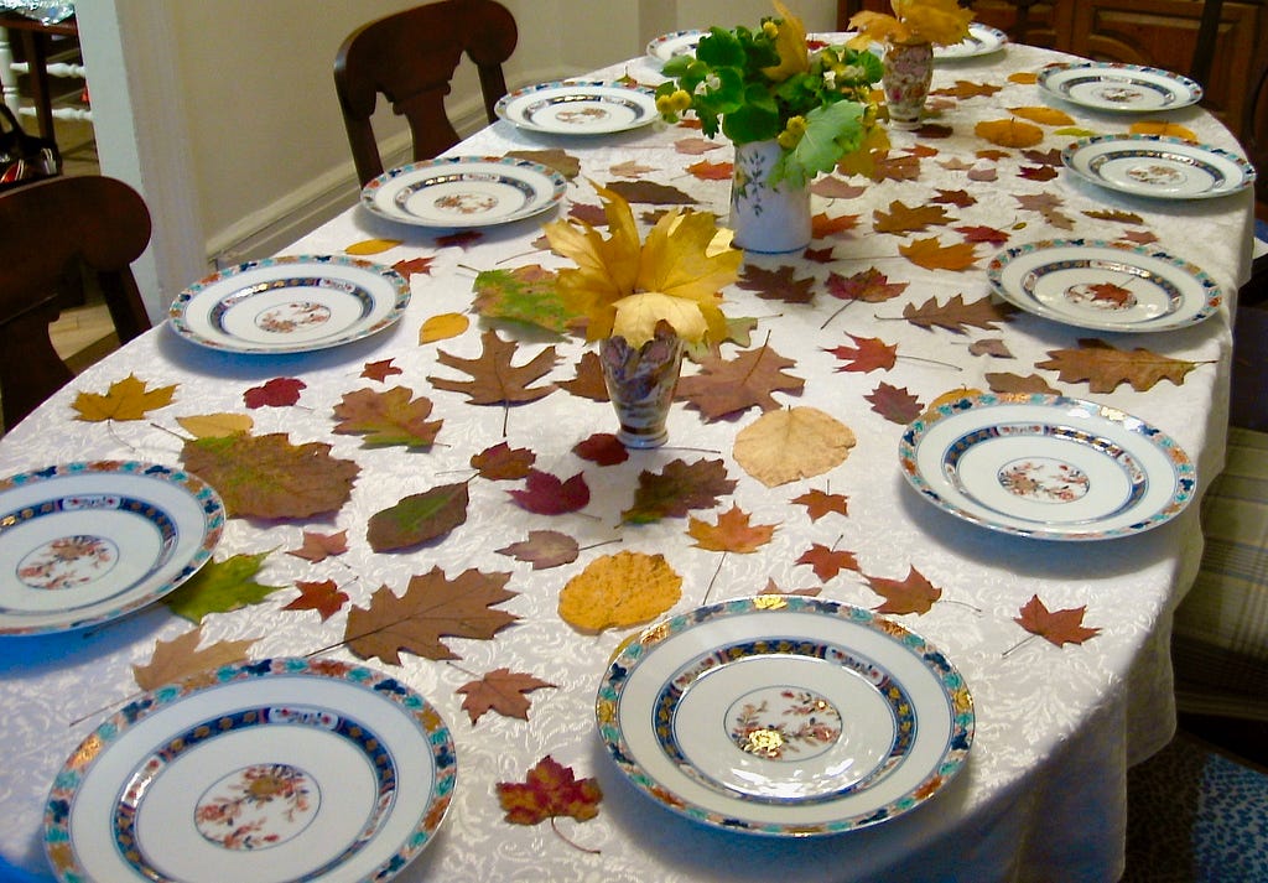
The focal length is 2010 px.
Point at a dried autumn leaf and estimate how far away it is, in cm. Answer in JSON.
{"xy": [271, 474], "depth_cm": 174.1}
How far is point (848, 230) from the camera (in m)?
2.212
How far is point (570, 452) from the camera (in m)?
1.778
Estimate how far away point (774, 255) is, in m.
2.152
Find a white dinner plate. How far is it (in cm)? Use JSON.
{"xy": [785, 717], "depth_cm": 147.2}
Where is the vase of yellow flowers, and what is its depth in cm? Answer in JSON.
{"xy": [643, 304], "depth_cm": 166.5}
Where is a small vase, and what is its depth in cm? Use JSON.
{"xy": [642, 385], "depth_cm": 173.1}
